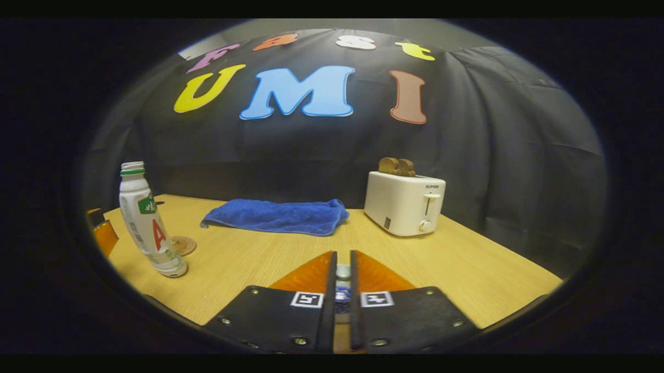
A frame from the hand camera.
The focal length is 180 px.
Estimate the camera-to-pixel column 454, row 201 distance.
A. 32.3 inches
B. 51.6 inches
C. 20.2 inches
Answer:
C
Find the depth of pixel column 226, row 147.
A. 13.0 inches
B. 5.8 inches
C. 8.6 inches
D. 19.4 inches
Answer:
D
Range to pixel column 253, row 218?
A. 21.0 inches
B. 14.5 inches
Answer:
B
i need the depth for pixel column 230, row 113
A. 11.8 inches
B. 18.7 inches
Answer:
B
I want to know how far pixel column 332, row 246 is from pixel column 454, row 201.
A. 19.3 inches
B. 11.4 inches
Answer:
A
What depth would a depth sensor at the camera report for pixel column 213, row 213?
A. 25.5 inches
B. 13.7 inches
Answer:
B
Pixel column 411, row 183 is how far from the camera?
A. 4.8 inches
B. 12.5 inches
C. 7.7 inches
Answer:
B
